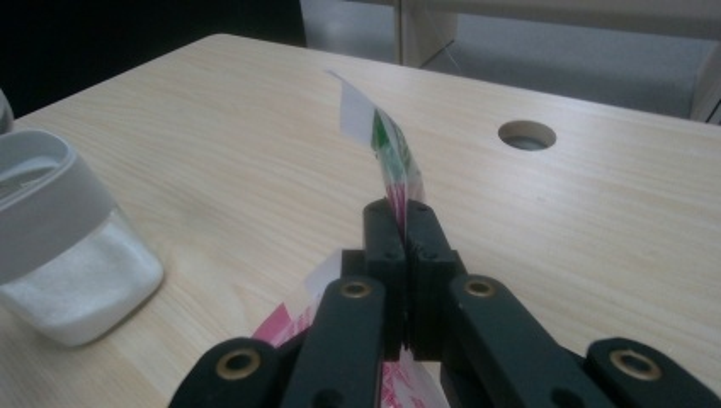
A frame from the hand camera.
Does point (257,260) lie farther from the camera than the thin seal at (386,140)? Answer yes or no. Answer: yes
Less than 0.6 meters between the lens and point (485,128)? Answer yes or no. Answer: yes
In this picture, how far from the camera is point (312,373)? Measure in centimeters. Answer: 5.0 centimeters
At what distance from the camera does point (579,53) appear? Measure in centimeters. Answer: 181.4 centimeters
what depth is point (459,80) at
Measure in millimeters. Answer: 424 millimeters
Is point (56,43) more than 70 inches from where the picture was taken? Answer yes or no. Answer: no
